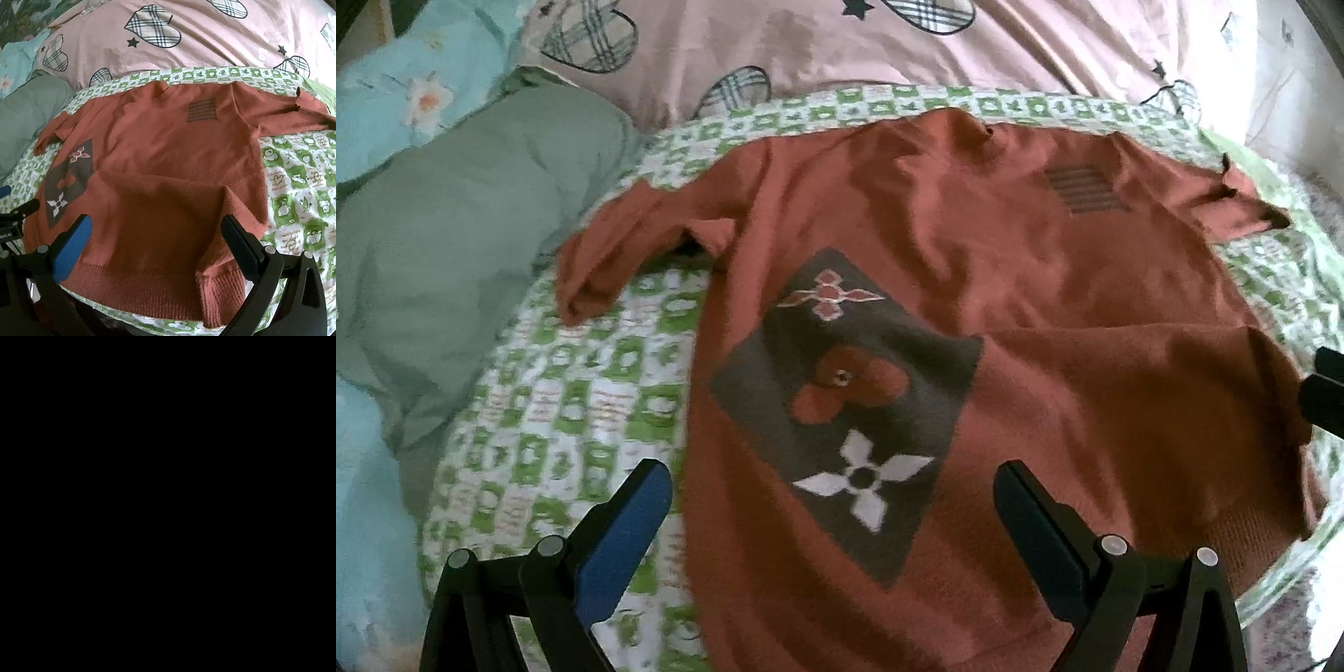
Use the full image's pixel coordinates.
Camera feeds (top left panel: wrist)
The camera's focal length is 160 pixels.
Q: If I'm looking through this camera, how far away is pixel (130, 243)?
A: The distance between the lens and pixel (130, 243) is 192 millimetres.
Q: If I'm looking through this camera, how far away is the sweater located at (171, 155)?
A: The distance between the lens and the sweater located at (171, 155) is 290 millimetres.
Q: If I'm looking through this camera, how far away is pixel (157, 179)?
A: The distance between the lens and pixel (157, 179) is 228 millimetres.
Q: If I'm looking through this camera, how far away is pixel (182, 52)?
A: The distance between the lens and pixel (182, 52) is 462 millimetres.
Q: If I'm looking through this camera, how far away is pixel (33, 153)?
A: The distance between the lens and pixel (33, 153) is 409 millimetres.
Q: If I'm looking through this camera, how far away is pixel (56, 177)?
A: The distance between the lens and pixel (56, 177) is 309 millimetres.
